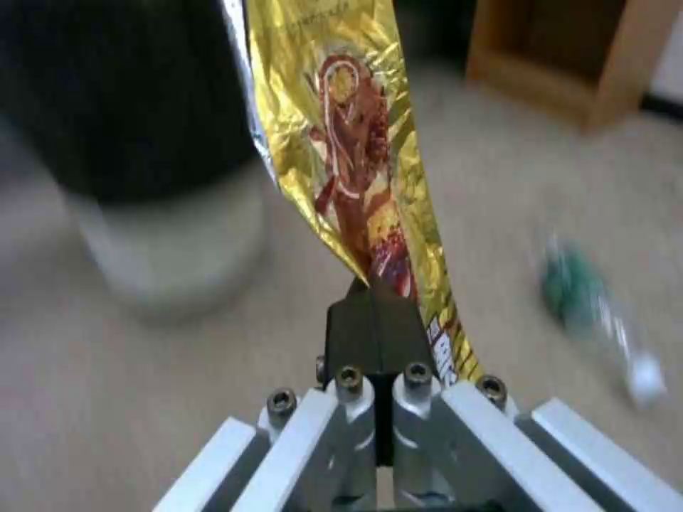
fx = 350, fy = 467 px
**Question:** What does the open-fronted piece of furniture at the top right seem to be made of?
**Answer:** It seems to be made of wood.

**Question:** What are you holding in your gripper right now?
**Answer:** A shiny gold snack wrapper

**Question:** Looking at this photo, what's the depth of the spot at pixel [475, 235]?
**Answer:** 523 millimeters.

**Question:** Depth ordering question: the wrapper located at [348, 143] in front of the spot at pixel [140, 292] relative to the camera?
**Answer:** Yep.

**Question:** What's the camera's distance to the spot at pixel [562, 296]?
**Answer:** 421 millimeters.

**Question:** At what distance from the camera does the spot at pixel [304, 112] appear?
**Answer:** 140 millimeters.

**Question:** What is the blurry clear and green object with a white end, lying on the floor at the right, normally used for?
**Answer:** Holding a drink, if it's a bottle

